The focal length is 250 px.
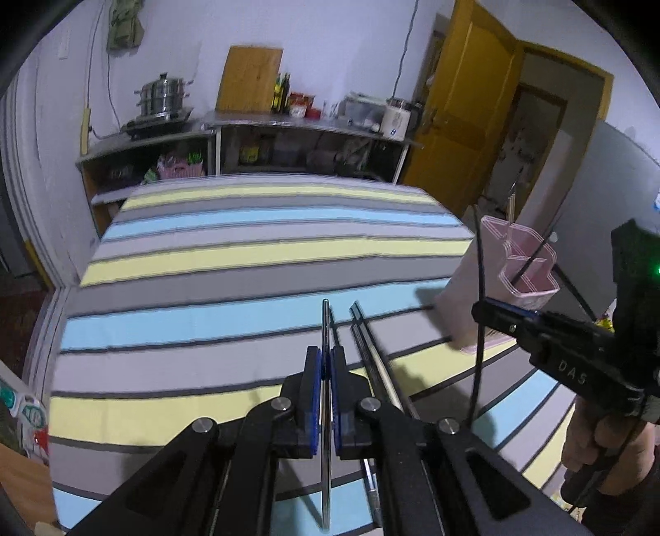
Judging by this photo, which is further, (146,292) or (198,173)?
(198,173)

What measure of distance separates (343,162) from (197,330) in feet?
5.13

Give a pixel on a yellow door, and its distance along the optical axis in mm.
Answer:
(466, 111), 1199 mm

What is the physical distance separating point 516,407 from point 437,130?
5.372 feet

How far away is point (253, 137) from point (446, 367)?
4.895 ft

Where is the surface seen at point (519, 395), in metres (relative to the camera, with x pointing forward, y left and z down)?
(0.245, -0.259, 0.145)

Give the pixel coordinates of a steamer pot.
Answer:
(163, 97)

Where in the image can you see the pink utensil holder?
[490, 263]

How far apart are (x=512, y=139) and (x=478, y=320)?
13.334 feet

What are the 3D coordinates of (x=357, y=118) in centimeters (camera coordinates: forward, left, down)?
(128.0, -18.2, -103.0)

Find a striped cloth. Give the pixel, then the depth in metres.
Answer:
(248, 255), 0.332 metres

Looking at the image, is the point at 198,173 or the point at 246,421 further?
the point at 198,173

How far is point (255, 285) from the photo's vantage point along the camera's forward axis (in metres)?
0.30

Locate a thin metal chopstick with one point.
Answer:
[325,325]

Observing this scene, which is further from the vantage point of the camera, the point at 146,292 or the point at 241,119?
the point at 241,119

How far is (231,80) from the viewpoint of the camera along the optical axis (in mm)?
1002

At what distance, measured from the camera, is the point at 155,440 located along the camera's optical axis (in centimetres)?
15.0

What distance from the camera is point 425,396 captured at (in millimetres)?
234

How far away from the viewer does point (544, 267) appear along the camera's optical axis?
270 millimetres

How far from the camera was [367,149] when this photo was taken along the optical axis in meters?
1.51

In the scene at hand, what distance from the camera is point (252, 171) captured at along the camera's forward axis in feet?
4.56

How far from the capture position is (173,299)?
256 millimetres
